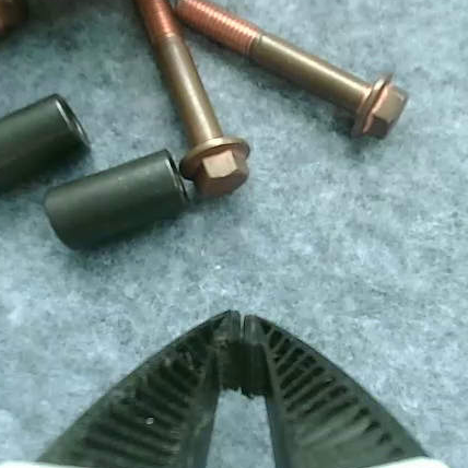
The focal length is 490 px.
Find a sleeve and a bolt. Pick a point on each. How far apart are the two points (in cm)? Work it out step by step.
Sleeve: pixel (116, 197), depth ≈ 12.9 cm
Bolt: pixel (185, 77), depth ≈ 14.2 cm
Gap across the image ≈ 3.9 cm
Depth gap = 14.2 - 12.9 = 1.3 cm
Total distance = √(gap across the image² + depth gap²) = √(3.9² + 1.3²) = 4.1 cm
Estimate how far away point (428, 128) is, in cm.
14.9
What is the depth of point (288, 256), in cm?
14.1
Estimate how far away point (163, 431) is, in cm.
8.6
